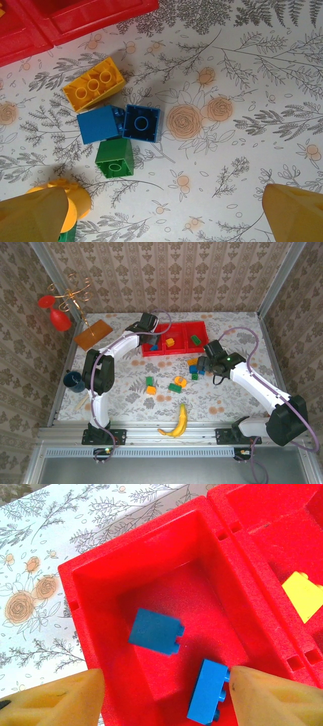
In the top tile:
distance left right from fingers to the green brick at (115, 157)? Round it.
Roughly 5 centimeters left for the green brick at (115, 157).
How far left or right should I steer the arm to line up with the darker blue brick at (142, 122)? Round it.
Looks like 2 centimeters left.
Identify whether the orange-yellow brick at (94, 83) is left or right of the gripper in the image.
Hmm, left.
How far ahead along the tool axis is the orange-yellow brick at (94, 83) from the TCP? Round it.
14 centimeters from the fingertips.
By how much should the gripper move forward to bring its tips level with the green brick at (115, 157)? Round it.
Still 9 centimeters.
